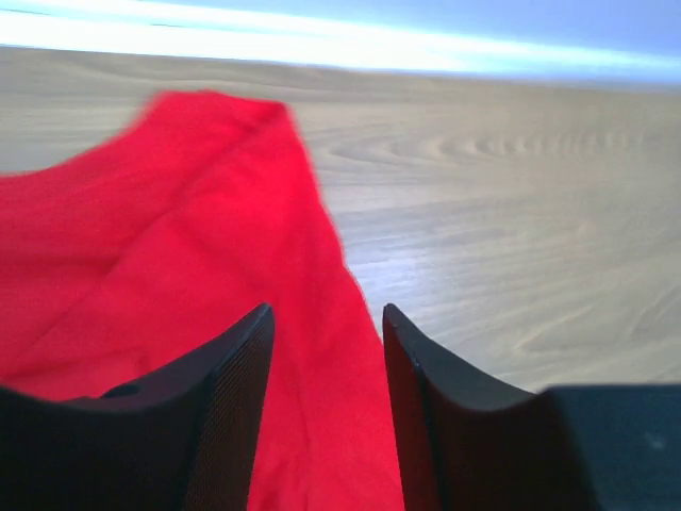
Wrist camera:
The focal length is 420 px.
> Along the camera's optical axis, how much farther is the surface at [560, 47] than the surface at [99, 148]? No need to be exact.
Roughly 13 centimetres.
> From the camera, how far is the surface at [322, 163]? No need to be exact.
Roughly 30 centimetres.
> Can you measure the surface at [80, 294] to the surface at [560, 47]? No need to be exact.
Roughly 43 centimetres.
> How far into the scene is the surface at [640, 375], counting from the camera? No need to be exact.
Roughly 39 centimetres.
